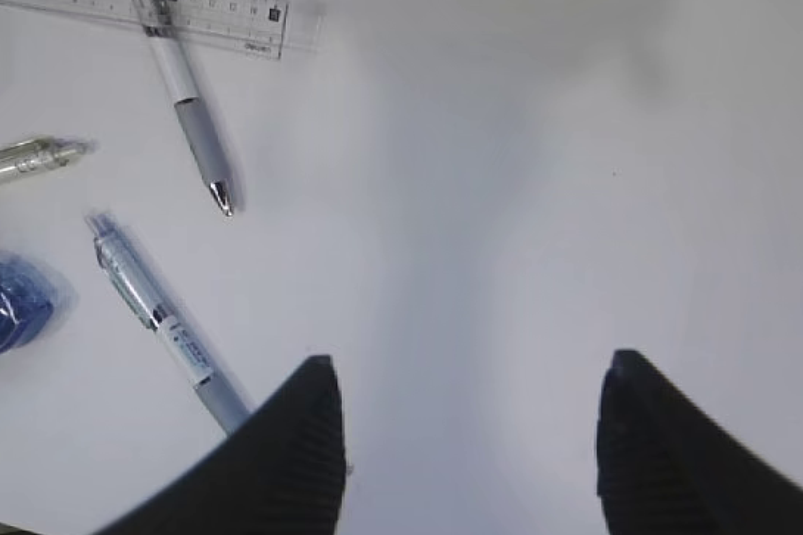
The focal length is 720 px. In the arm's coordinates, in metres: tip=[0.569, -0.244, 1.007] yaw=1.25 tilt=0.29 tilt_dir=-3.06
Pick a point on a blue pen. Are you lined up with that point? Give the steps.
Blue pen: pixel (118, 260)
Spot straight below the gripper: (509, 204)
Gap right in the picture ≈ -0.182 m
Gap up in the picture ≈ -0.028 m
Picture right, in the arm's axes = (cos(yaw), sin(yaw)) = (cos(1.25), sin(1.25)) = (0.315, 0.949)
Picture up, in the arm's axes = (-sin(yaw), cos(yaw)) = (-0.949, 0.315)
Move = gap right * picture right + gap up * picture up = -0.182 * (0.315, 0.949) + (-0.028) * (-0.949, 0.315) = (-0.031, -0.182) m
Goal = tip + move = (0.569, -0.244) + (-0.031, -0.182) = (0.538, -0.426) m
Length of the move = sqrt((-0.031)^2 + (-0.182)^2) = 0.185 m
Lined up (within 0.02 m)? 0.185 >= 0.02, so no
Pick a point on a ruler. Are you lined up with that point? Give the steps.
Ruler: pixel (258, 16)
Spot straight below the gripper: (509, 204)
Gap right in the picture ≈ -0.110 m
Gap up in the picture ≈ 0.083 m
Picture right, in the arm's axes = (cos(yaw), sin(yaw)) = (cos(1.25), sin(1.25)) = (0.315, 0.949)
Picture up, in the arm's axes = (-sin(yaw), cos(yaw)) = (-0.949, 0.315)
Move = gap right * picture right + gap up * picture up = -0.110 * (0.315, 0.949) + 0.083 * (-0.949, 0.315) = (-0.113, -0.078) m
Goal = tip + move = (0.569, -0.244) + (-0.113, -0.078) = (0.456, -0.322) m
Length of the move = sqrt((-0.113)^2 + (-0.078)^2) = 0.137 m
Lined up (within 0.02 m)? 0.137 >= 0.02, so no
